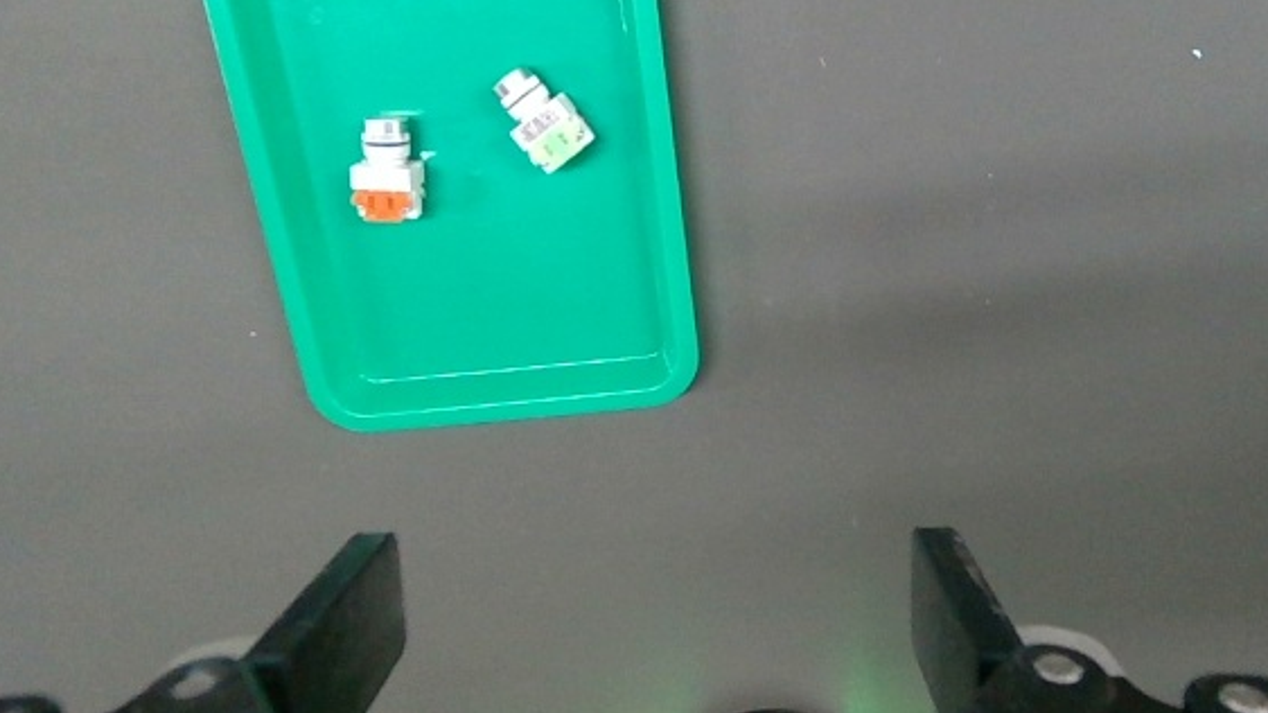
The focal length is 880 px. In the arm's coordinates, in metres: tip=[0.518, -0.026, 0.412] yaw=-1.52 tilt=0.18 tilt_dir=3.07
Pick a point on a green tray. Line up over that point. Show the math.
Green tray: pixel (531, 298)
Going straight down, the gripper lands at: (712, 184)
Error right in the picture ≈ -0.124 m
Error up in the picture ≈ -0.076 m
Picture right, in the arm's axes = (cos(yaw), sin(yaw)) = (cos(-1.52), sin(-1.52)) = (0.051, -0.999)
Picture up, in the arm's axes = (-sin(yaw), cos(yaw)) = (0.999, 0.051)
Move = error right · picture right + error up · picture up = -0.124 · (0.051, -0.999) + (-0.076) · (0.999, 0.051) = (-0.082, 0.120) m
Target = tip + move = (0.518, -0.026) + (-0.082, 0.120) = (0.436, 0.094) m
Distance to move = √((-0.082)² + 0.120²) = 0.145 m
Lined up before moving (within 0.02 m)? 0.145 ≥ 0.02, so no
